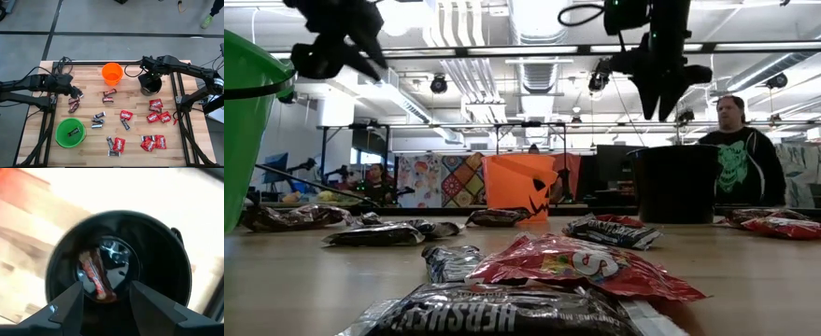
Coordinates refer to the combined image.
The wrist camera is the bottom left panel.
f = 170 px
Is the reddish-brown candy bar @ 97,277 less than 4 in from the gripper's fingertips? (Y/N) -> N
